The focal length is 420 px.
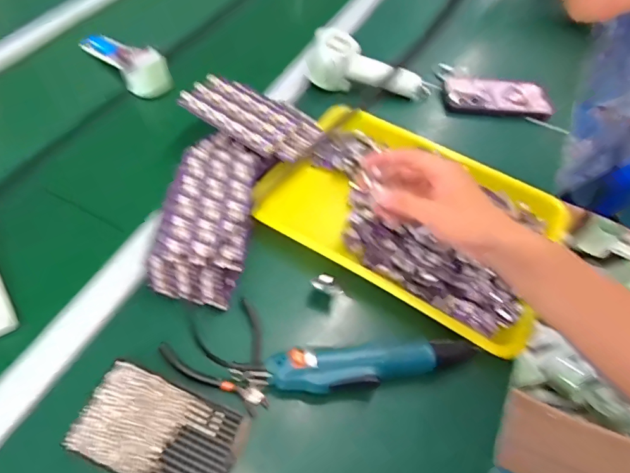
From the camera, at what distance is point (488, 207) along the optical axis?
0.399 meters

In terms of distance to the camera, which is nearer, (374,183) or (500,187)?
(374,183)

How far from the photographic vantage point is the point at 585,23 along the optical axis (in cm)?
90.4

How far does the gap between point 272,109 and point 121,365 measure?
363 mm

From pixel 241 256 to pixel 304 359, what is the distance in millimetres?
117

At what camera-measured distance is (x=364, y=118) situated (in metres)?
0.605

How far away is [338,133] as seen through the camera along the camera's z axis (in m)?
0.603

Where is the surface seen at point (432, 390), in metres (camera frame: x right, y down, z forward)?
(0.125, 0.168, 0.464)

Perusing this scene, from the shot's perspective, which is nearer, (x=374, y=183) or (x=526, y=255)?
(x=526, y=255)

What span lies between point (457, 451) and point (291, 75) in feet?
1.876

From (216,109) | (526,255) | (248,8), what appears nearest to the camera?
(526,255)

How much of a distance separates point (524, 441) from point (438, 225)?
0.673m

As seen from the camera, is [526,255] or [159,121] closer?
[526,255]

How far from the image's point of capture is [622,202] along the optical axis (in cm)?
135.8

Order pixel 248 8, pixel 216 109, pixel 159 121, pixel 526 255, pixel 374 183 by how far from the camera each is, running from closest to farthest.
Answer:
1. pixel 526 255
2. pixel 374 183
3. pixel 216 109
4. pixel 159 121
5. pixel 248 8

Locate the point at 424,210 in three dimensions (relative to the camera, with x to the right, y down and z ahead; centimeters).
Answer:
(10.2, -2.4, 41.7)

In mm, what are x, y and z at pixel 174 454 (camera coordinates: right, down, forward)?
(-122, 190, 341)

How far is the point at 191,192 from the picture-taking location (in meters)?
0.441

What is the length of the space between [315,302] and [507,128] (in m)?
0.464

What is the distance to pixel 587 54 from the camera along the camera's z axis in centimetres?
92.6

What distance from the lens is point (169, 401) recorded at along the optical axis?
0.362 metres

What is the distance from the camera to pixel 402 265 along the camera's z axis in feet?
1.569

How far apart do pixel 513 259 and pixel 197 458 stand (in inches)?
13.19
